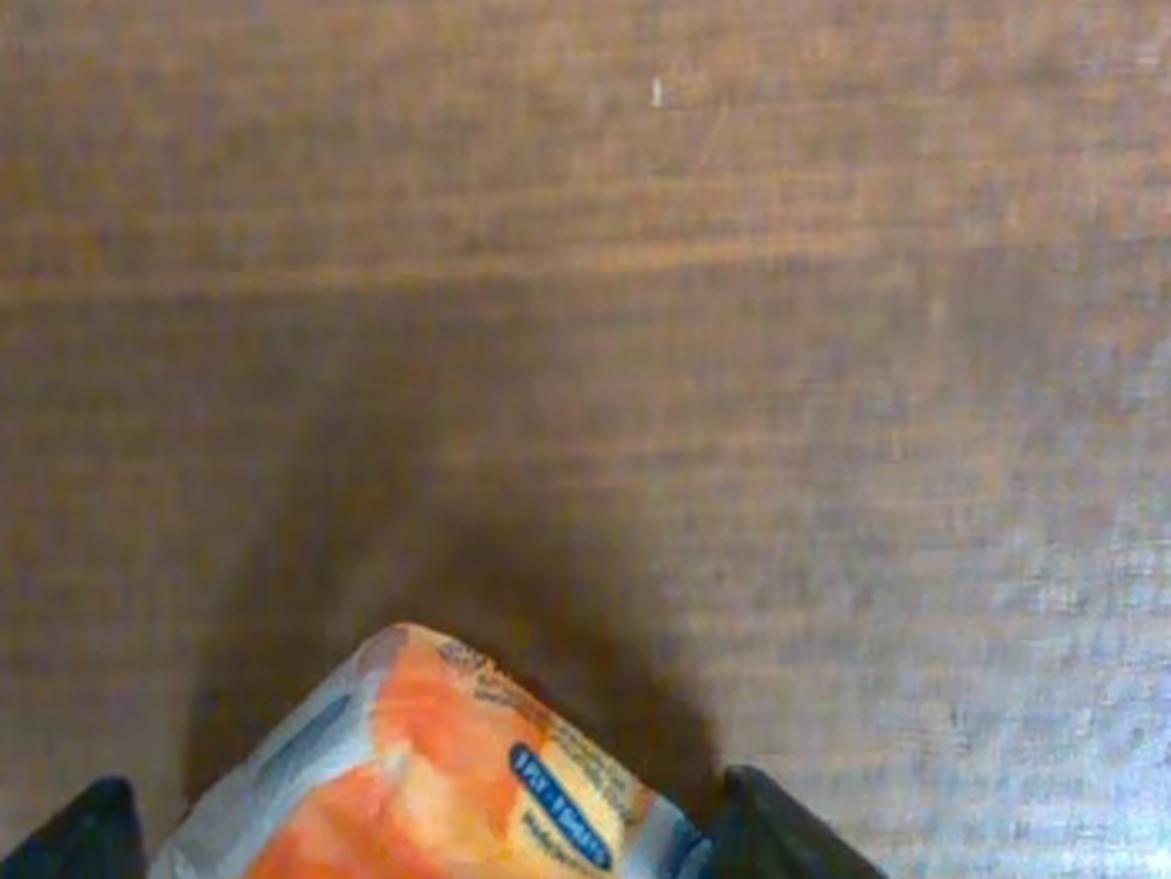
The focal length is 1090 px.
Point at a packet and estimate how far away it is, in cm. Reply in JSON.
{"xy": [427, 877], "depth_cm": 7.5}
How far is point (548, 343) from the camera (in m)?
0.099
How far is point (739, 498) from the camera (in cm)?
9.8
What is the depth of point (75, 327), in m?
0.104
